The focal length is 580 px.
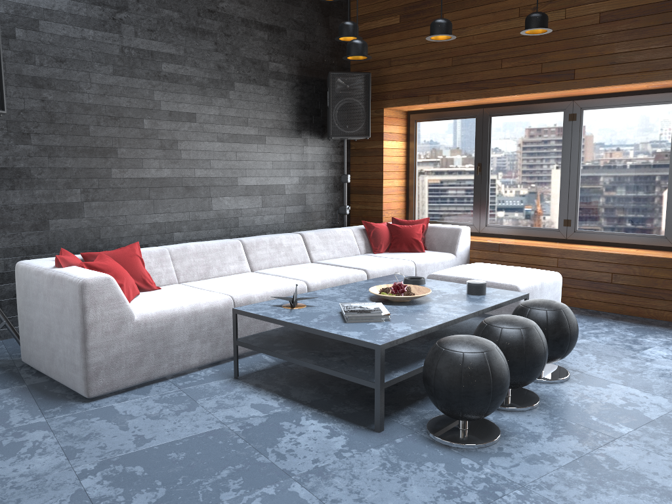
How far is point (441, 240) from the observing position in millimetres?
5922

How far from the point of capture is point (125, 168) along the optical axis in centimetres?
491

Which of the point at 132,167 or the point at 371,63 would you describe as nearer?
the point at 132,167

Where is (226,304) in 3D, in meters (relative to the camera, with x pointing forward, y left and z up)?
(3.74, 0.71, -0.34)

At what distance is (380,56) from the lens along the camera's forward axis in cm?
656

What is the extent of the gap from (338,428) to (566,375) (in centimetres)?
152

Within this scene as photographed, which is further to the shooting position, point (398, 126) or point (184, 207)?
point (398, 126)

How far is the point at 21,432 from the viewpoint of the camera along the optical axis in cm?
278

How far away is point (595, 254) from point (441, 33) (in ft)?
8.22

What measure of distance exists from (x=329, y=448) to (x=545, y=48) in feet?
14.1

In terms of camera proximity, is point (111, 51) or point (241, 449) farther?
point (111, 51)

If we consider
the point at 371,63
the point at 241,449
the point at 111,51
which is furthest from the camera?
the point at 371,63

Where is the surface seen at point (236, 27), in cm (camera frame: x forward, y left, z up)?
(562, 96, 215)

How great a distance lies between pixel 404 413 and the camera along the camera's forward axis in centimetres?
300

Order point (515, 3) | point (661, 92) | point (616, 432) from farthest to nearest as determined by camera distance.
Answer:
point (515, 3)
point (661, 92)
point (616, 432)

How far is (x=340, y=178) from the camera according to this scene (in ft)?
21.3

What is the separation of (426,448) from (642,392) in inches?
58.5

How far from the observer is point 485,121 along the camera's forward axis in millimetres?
6252

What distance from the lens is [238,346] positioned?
12.6 feet

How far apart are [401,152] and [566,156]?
1.93 meters

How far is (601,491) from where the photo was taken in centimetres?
225

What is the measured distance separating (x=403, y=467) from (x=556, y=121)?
174 inches

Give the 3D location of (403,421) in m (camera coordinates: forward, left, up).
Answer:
(2.89, -0.34, -0.85)
